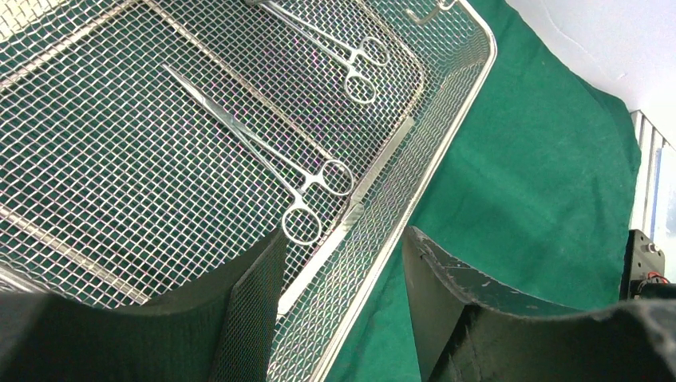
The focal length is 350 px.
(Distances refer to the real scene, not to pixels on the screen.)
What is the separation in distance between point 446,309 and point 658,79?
2.059 feet

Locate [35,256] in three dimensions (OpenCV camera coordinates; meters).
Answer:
(-0.165, 0.036, 0.189)

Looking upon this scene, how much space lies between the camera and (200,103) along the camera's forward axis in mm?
243

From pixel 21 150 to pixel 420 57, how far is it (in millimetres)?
326

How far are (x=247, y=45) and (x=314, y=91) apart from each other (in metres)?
0.063

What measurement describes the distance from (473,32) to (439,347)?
0.998 feet

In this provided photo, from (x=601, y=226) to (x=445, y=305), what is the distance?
1.497 feet

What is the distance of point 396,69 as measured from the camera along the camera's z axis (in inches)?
12.94

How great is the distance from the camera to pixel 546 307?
0.199 feet

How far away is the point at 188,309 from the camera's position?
0.206ft

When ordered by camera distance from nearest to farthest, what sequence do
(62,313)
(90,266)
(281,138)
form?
(62,313)
(90,266)
(281,138)

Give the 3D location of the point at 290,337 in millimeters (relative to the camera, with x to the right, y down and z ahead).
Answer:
(-31, 96, 225)

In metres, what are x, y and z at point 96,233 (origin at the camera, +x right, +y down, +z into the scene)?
(-0.142, 0.025, 0.204)

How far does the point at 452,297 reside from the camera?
0.080 metres

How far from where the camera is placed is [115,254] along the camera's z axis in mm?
204

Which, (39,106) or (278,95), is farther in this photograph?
(278,95)

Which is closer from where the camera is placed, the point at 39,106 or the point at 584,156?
the point at 39,106

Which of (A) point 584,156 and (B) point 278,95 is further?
(A) point 584,156

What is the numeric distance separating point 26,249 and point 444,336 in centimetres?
22.1

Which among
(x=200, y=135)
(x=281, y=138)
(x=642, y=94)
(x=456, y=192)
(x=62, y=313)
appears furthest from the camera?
(x=642, y=94)

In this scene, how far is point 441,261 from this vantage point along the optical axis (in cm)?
10.2

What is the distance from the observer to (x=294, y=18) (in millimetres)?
294

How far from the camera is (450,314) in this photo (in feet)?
0.269
